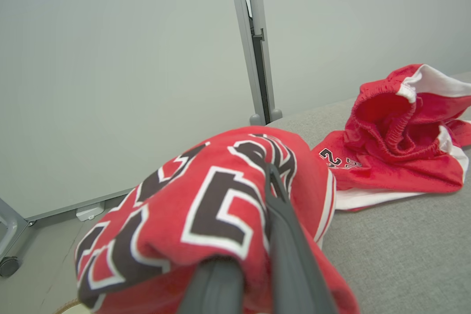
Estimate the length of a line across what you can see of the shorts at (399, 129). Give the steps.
Physical size: about 13.7 cm
Edges: (389, 75), (412, 196)
Apparent size = sqrt((412 - 389)^2 + (196 - 75)^2) = 123 px
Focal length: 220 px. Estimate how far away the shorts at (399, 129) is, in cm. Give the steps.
Depth = focal length * physical size / apparent size = 220 * 13.7 / 123 = 24.5 cm
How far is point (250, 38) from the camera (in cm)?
62.7
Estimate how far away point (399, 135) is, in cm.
24.0
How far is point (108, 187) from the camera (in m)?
0.780
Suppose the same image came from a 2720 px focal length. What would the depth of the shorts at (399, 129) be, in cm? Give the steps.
Depth = focal length * physical size / apparent size = 2720 * 13.7 / 123 = 303.0 cm
